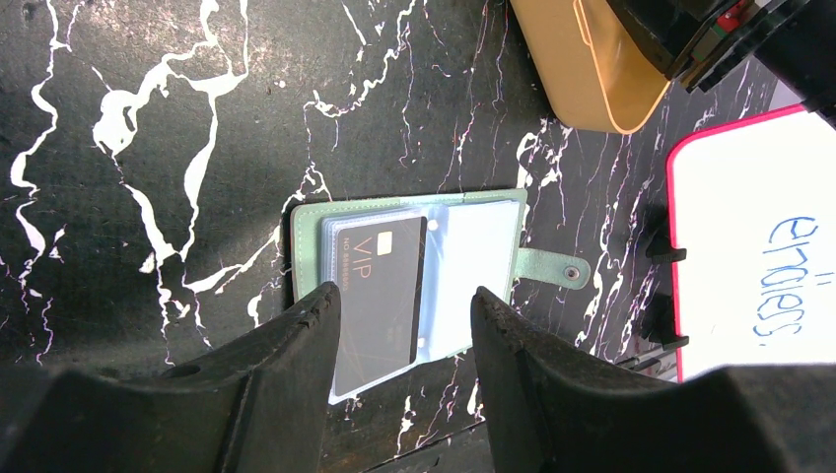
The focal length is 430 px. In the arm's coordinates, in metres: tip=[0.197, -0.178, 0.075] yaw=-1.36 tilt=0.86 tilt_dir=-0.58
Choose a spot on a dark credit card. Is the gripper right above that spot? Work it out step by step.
Dark credit card: at (379, 246)
Going straight down, the gripper lands at: (333, 254)
Error right in the picture ≈ 0.024 m
Error up in the picture ≈ -0.002 m
Picture right, in the arm's axes = (cos(yaw), sin(yaw)) = (cos(-1.36), sin(-1.36)) = (0.209, -0.978)
Picture up, in the arm's axes = (-sin(yaw), cos(yaw)) = (0.978, 0.209)
Move = error right × picture right + error up × picture up = 0.024 × (0.209, -0.978) + (-0.002) × (0.978, 0.209) = (0.003, -0.024) m
New position = tip + move = (0.197, -0.178) + (0.003, -0.024) = (0.200, -0.202) m
Length of the move = √(0.003² + (-0.024)²) = 0.024 m
Lined up (within 0.02 m)? 0.024 ≥ 0.02, so no
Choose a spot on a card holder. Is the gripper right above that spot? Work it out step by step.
Card holder: at (474, 255)
Going straight down, the gripper lands at: (333, 254)
Error right in the picture ≈ 0.095 m
Error up in the picture ≈ -0.023 m
Picture right, in the arm's axes = (cos(yaw), sin(yaw)) = (cos(-1.36), sin(-1.36)) = (0.209, -0.978)
Picture up, in the arm's axes = (-sin(yaw), cos(yaw)) = (0.978, 0.209)
Move = error right × picture right + error up × picture up = 0.095 × (0.209, -0.978) + (-0.023) × (0.978, 0.209) = (-0.003, -0.098) m
New position = tip + move = (0.197, -0.178) + (-0.003, -0.098) = (0.194, -0.276) m
Length of the move = √((-0.003)² + (-0.098)²) = 0.098 m
Lined up (within 0.02 m)? 0.098 ≥ 0.02, so no
